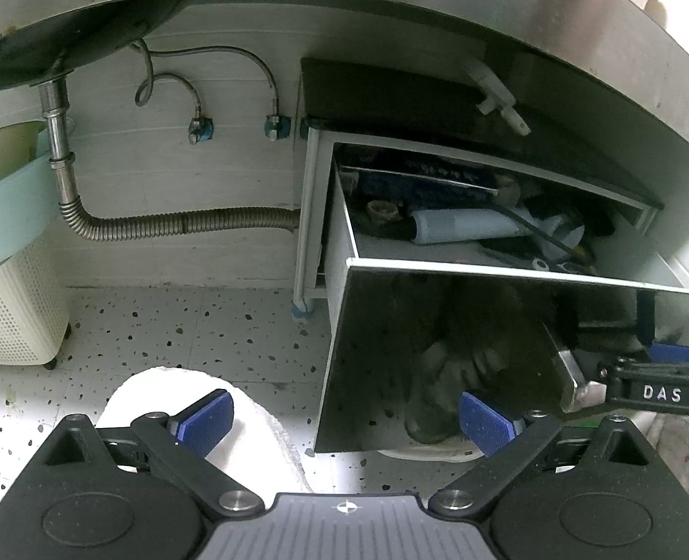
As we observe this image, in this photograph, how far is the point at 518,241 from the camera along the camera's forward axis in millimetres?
428

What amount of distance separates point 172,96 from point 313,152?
1.660 feet

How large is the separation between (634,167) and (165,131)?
0.84 metres

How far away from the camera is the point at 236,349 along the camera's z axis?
0.80 m

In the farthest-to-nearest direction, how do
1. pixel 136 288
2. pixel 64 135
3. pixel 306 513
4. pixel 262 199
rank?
pixel 136 288 > pixel 262 199 > pixel 64 135 > pixel 306 513

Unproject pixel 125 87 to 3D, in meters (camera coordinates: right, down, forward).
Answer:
(-0.429, -0.387, 0.559)

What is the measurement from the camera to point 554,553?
0.04 m

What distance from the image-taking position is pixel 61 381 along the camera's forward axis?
634 mm

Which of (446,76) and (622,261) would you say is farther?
(446,76)

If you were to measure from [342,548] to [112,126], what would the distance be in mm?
822

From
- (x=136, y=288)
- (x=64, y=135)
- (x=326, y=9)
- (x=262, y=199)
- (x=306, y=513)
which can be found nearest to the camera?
(x=306, y=513)

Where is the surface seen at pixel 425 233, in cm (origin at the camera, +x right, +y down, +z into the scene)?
(8.5, -5.0, 38.2)

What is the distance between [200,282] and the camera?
0.92 m

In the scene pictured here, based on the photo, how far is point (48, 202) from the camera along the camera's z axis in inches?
17.11

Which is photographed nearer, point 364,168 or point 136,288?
point 364,168

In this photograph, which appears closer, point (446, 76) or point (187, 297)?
point (446, 76)

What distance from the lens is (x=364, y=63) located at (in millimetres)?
617

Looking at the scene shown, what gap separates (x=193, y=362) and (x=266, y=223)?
1.184 ft

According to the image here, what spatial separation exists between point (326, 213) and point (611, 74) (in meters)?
0.27

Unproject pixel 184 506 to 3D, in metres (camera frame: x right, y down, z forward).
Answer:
(-0.030, 0.042, 0.054)

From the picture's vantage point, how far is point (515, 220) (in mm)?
405

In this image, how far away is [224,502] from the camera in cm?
5.8

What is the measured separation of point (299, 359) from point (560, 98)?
2.554 ft
